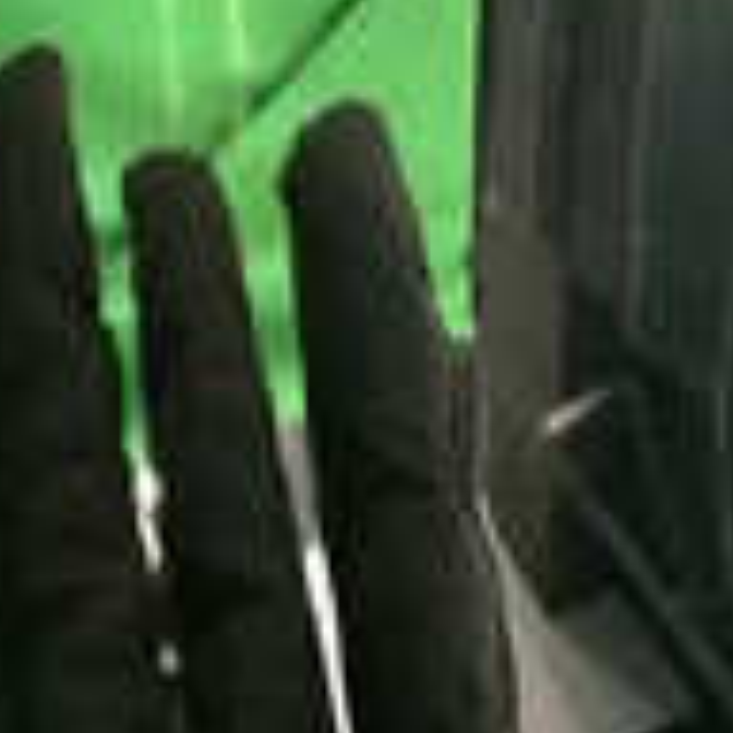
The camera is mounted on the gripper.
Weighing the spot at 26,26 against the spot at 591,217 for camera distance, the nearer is the spot at 26,26.
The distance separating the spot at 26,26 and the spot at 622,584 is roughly 2.11 m.
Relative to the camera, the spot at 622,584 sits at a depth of 2.76 m.
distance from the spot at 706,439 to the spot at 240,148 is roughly 1.24 m
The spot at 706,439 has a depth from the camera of 2.07 m.
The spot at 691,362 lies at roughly 2.04 m from the camera.
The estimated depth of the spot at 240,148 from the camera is 1.27 m.
